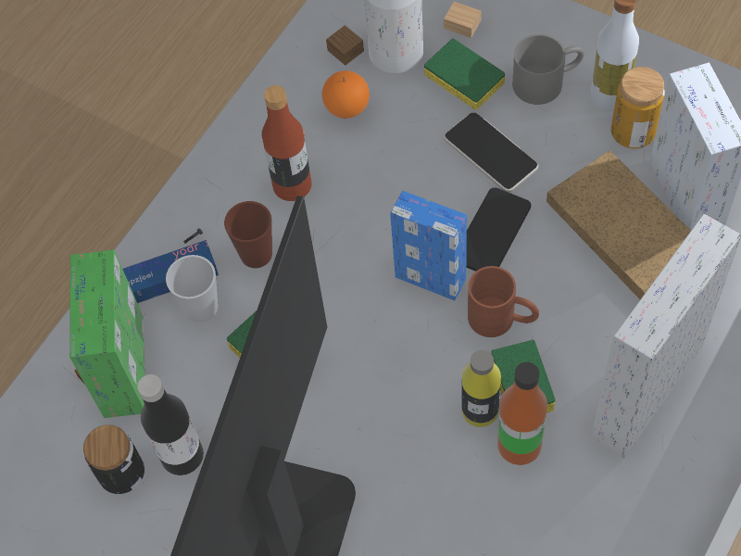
i need the depth for the phone at <491, 152> Answer: Approximately 2.12 meters
What distance is the box at <697, 146> from the camera at? Answer: Approximately 1.88 meters
Kindly provide the distance between the sponge at <464, 73> and the point at <489, 249>. Answer: Approximately 0.31 meters
Distance to the point at <377, 363> exceeds distance to the point at <627, 360> by how much? Answer: Approximately 0.32 meters
From the camera, how far is the sponge at <464, 73>? Answer: Approximately 2.17 meters
So how far away from us is the point at <701, 127> in this picture? Answer: Approximately 1.86 meters
Give me the range from the camera to the point at <102, 411>. Answer: Approximately 1.93 meters
What is the distance between the camera and the point at <546, 91>? Answer: Approximately 2.14 meters
